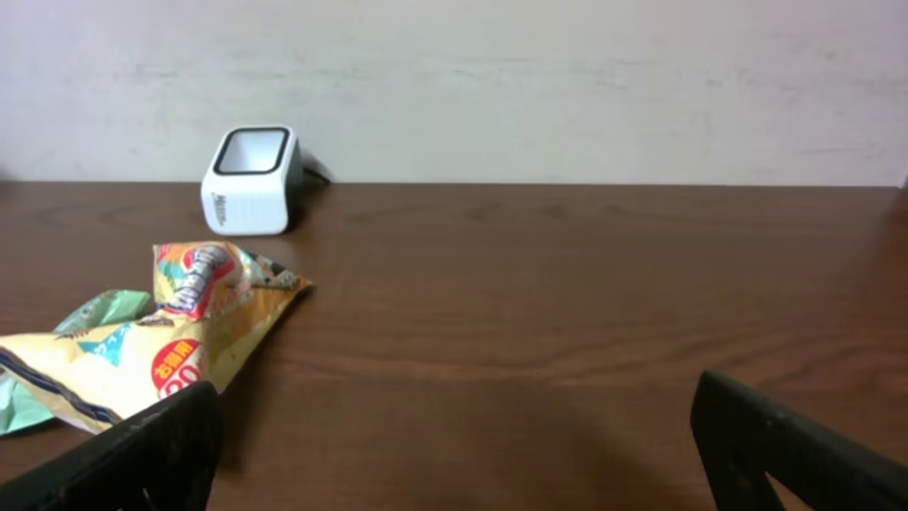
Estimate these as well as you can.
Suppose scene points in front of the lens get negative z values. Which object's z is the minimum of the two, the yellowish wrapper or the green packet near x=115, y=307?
The green packet.
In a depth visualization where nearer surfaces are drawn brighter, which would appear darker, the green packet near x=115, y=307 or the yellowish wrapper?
The green packet.
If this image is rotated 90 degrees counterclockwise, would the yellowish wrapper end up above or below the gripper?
Below.
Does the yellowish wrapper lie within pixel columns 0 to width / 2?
Yes.
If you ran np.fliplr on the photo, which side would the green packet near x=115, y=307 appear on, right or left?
Right.
